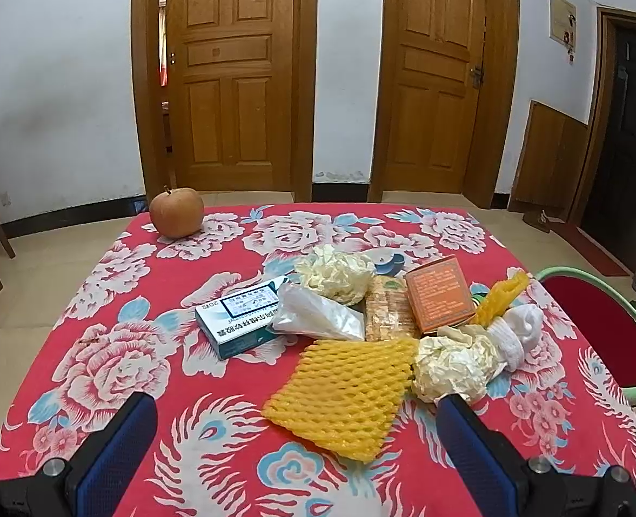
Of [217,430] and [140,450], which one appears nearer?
[140,450]

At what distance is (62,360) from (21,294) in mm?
1521

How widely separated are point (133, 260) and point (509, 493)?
40.6 centimetres

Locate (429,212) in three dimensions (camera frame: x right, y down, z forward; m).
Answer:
(0.182, -0.078, 0.519)

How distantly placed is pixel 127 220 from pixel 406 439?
2.00 metres

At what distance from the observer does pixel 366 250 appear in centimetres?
39.2

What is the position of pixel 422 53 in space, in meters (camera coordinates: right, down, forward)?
(0.692, -1.361, 1.803)

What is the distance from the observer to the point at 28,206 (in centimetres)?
155.4

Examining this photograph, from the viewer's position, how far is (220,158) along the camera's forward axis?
2018 millimetres

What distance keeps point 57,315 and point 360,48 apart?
195.5 cm

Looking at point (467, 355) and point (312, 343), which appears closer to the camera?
point (467, 355)

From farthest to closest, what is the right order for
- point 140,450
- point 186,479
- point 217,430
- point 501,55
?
point 501,55, point 217,430, point 186,479, point 140,450

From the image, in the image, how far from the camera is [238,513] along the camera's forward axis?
135 millimetres

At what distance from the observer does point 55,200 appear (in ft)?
5.27

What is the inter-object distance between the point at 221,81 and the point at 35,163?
126.7 centimetres

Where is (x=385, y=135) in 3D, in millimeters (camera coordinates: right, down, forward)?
(400, -735, 1863)

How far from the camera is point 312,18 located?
4.696 ft

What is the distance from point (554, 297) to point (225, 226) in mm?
503

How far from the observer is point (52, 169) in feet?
4.93

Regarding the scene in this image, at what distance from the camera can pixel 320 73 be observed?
1.60 m

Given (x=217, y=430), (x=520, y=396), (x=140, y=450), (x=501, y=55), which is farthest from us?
(x=501, y=55)

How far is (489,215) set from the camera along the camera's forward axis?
2114mm
